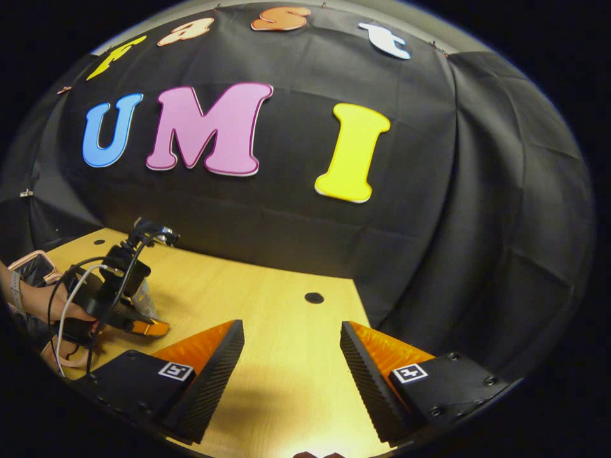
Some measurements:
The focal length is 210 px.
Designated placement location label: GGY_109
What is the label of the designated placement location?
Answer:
GGY_109
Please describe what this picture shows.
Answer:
A wide-angle view shows two black and orange gripper fingers over a light wooden table, with a person's hand and a cabled device at the left and colorful letters spelling "Fast UMI" on a black cloth backdrop.
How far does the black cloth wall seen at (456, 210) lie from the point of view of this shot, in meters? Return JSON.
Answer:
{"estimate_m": 0.547}
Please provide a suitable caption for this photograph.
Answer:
A gripper is positioned over a wooden table before a black backdrop with colorful letters.
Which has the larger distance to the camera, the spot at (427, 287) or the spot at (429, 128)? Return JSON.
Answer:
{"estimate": "spot at (427, 287)"}
